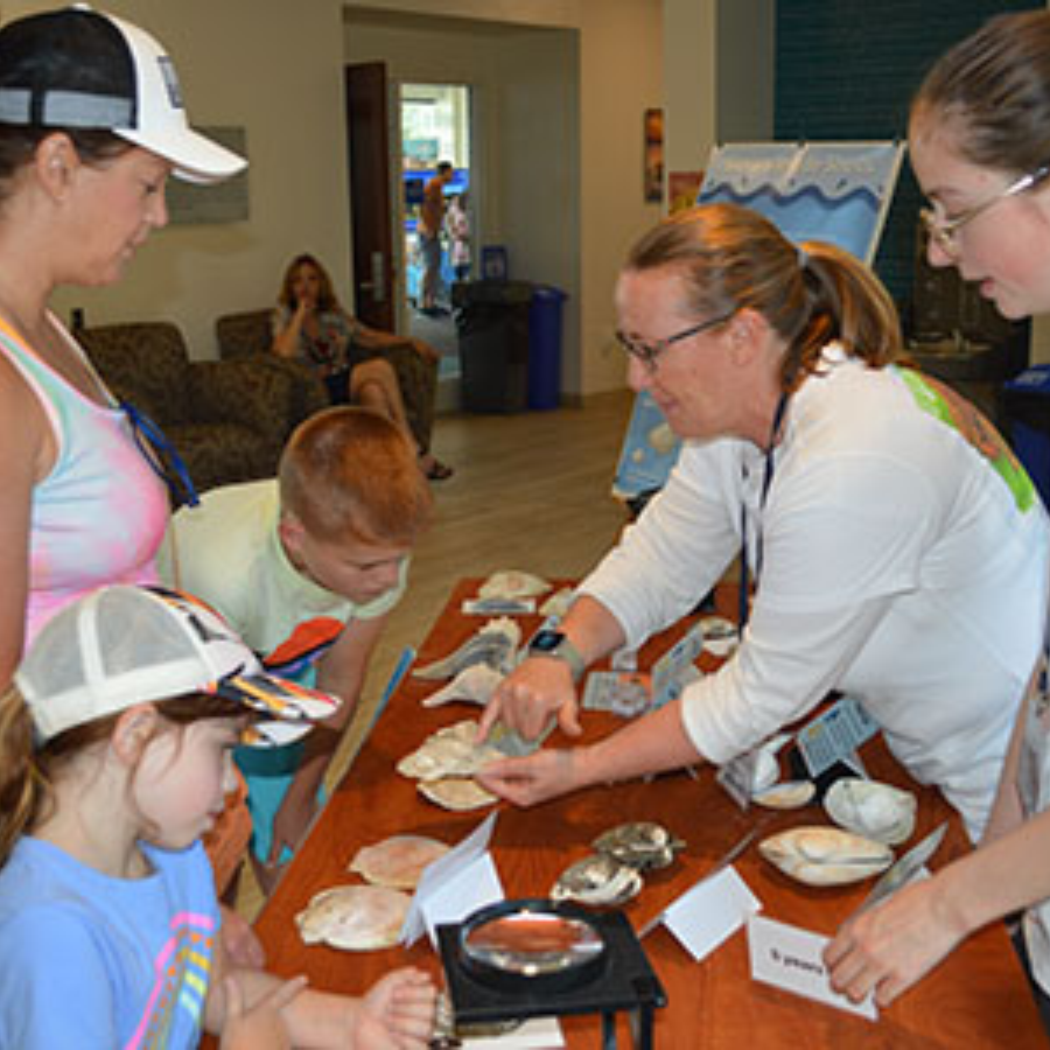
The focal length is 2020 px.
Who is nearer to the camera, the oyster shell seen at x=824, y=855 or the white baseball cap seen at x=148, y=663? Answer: the white baseball cap
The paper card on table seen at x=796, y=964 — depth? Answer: approximately 1.76 m
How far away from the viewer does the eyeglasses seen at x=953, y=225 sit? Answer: approximately 1.67 m
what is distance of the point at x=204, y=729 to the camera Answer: approximately 1.64 m
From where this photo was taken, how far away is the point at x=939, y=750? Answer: approximately 2.05 m
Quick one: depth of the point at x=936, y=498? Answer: approximately 1.95 m
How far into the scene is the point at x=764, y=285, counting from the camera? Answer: approximately 2.03 m
